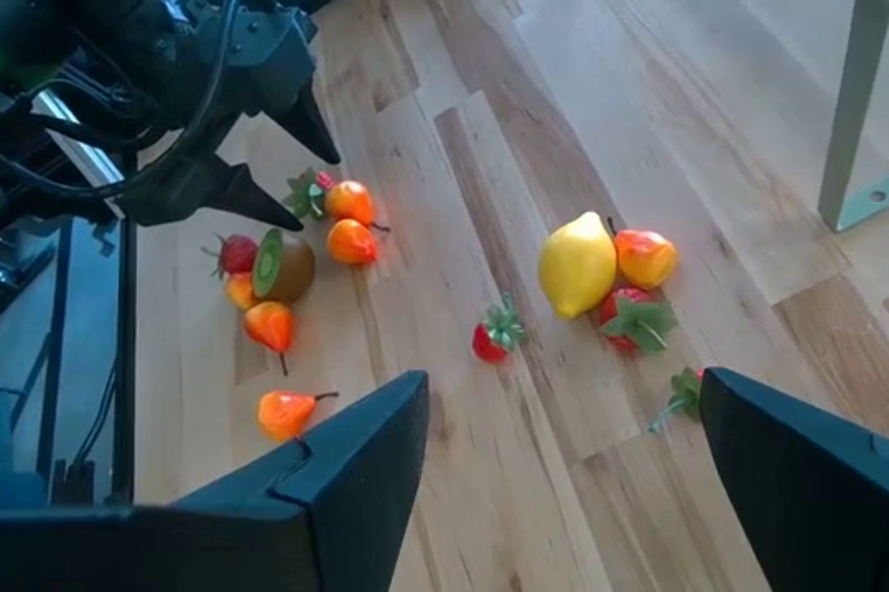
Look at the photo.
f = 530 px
> 7.9 cm forward along the gripper axis — would that still leave it short of the lemon at (575, 265)? Answer yes or no.
yes
> Are you pointing at the lemon at (575, 265) closely enough that the miss is under 5 cm? Answer yes or no.
yes
